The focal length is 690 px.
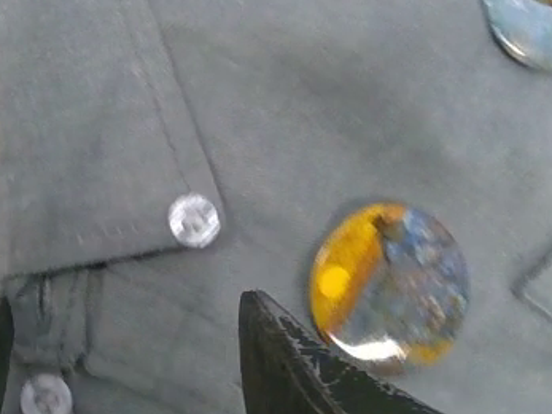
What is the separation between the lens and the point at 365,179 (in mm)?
179

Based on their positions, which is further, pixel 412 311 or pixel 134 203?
pixel 412 311

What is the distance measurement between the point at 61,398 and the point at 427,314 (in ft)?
0.309

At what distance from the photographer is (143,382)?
6.18 inches

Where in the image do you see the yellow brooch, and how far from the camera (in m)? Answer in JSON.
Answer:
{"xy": [388, 285], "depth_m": 0.180}

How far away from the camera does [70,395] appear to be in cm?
15.2

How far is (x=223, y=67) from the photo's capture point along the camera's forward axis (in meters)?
0.168

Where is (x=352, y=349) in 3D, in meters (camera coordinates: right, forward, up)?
(0.018, 0.177, -0.035)

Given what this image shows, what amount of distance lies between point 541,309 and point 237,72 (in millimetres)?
103

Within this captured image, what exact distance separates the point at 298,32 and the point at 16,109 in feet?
0.242

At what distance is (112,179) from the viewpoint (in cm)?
15.4

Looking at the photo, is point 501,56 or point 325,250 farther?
point 501,56

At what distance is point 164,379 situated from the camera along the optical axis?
159 mm

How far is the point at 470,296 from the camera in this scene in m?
0.189

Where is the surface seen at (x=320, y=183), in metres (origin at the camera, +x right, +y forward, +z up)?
(0.010, 0.175, 0.006)

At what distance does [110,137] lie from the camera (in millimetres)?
155

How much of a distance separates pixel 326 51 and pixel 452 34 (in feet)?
0.126

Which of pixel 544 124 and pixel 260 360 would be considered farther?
pixel 544 124
